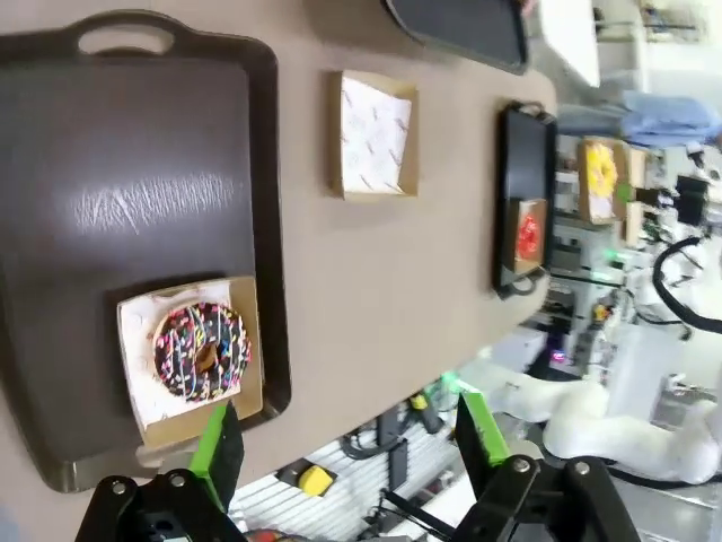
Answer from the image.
the chocolate sprinkled donut located at (201, 351) depth (from camera) - 334mm
depth of point (669, 334) - 2339mm
the chocolate sprinkled donut located at (201, 351) ↔ the empty lined cardboard box located at (375, 134) distance - 325mm
point (90, 417) depth value - 305mm
the empty lined cardboard box located at (375, 134) z-depth - 486mm
